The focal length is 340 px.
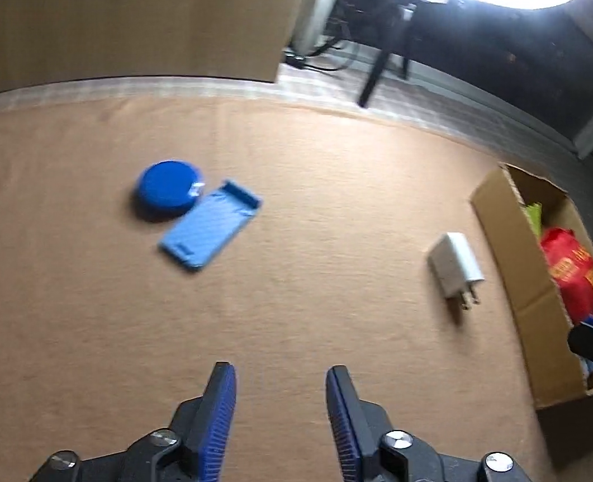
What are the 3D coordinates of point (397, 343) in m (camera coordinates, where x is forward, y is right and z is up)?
(0.231, 0.073, -0.071)

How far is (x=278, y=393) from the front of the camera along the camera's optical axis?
0.623ft

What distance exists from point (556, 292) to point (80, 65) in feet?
1.71

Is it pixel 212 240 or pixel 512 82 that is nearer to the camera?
pixel 212 240

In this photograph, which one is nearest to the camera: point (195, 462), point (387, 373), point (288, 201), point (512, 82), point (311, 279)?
point (195, 462)

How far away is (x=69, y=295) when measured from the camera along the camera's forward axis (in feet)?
0.60

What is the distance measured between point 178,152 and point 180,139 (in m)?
0.02

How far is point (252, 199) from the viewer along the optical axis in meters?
0.26

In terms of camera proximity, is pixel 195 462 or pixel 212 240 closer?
pixel 195 462

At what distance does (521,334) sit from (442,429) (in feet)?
0.44

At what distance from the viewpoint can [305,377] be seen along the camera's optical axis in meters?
0.20

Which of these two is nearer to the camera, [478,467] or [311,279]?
[478,467]

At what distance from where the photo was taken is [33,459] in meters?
0.12

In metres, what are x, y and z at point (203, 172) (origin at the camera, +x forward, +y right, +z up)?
(0.269, -0.074, 0.056)

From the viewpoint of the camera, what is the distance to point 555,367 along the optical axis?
218mm

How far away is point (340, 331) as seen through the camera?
224 mm

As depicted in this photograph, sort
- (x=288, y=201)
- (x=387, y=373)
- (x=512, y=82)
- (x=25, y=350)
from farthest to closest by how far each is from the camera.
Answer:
(x=512, y=82), (x=288, y=201), (x=387, y=373), (x=25, y=350)

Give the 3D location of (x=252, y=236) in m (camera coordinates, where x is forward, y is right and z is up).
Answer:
(0.248, -0.031, 0.004)

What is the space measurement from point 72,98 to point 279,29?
0.763 feet

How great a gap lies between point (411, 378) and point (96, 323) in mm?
212

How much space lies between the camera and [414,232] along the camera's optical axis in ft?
0.98

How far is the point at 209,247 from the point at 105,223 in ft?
0.26

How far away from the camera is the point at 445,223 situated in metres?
0.32
